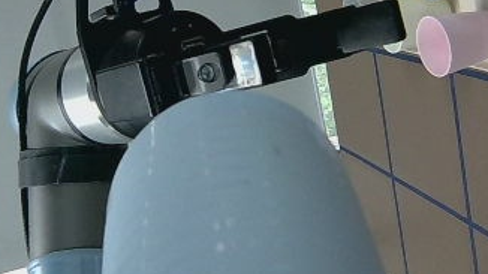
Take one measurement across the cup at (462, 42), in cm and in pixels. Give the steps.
Real span ≈ 6.4 cm
Edges: (452, 13), (470, 65)
Span in the image = √((470 − 452)² + (65 − 13)²) = 55 px
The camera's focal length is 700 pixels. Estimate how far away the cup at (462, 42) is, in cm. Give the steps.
Distance from the camera = focal length × real span / span in the image = 700 × 6.4 / 55 = 81.5 cm
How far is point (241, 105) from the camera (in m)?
0.186
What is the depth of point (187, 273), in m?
0.130
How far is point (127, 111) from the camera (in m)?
0.394
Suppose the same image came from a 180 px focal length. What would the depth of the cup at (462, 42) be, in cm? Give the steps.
Distance from the camera = focal length × real span / span in the image = 180 × 6.4 / 55 = 20.9 cm
